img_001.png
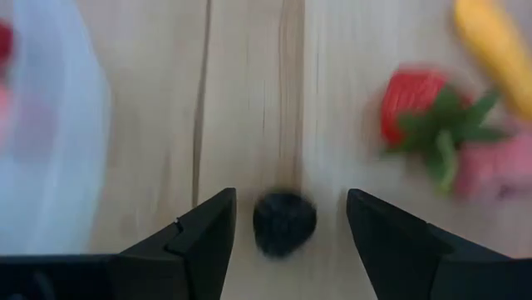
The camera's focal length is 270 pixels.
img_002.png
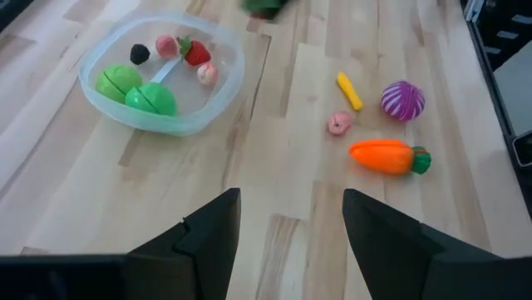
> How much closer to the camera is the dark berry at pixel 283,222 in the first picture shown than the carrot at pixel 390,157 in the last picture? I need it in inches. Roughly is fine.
8
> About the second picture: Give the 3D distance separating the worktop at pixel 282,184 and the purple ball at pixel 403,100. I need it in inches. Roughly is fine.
8
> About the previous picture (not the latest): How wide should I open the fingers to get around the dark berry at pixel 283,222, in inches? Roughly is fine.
1
